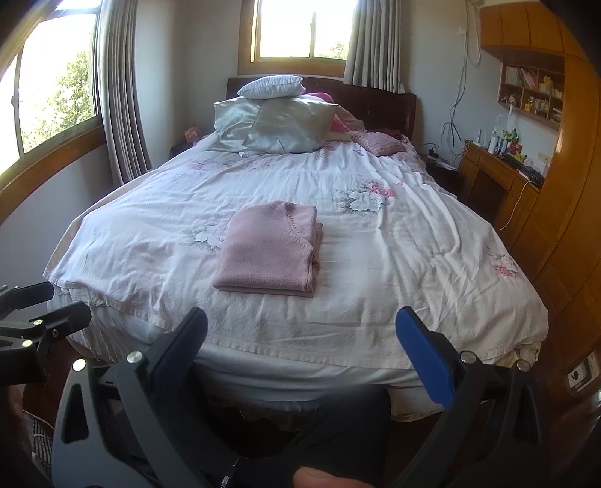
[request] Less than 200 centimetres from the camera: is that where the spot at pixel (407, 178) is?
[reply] yes
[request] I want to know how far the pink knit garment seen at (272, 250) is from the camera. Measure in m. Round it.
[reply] 0.50 metres
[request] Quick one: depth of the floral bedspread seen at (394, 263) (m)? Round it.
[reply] 0.54 metres
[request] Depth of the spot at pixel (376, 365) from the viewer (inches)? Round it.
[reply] 16 inches
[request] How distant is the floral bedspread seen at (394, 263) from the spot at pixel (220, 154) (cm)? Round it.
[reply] 108 centimetres
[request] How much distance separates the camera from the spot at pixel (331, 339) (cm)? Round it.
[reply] 43 centimetres
